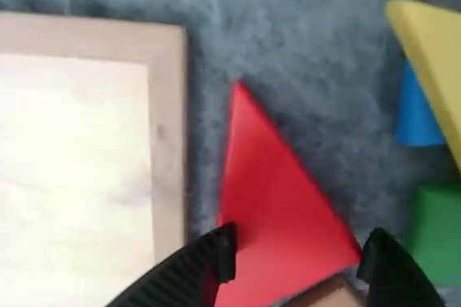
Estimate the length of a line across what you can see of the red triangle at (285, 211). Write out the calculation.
Real size ≈ 3.8 cm
Edge pixels: (220, 206), (340, 217)
Apparent size = √((340 − 220)² + (217 − 206)²) = 121 px
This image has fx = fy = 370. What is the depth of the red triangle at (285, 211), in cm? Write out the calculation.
Depth = focal length × real size / apparent size = 370 × 3.8 / 121 = 11.6 cm
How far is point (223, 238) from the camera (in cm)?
10.9
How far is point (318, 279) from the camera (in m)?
0.12
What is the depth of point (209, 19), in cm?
10.0
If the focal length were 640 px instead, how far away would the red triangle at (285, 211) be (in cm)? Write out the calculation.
Depth = focal length × real size / apparent size = 640 × 3.8 / 121 = 20.1 cm
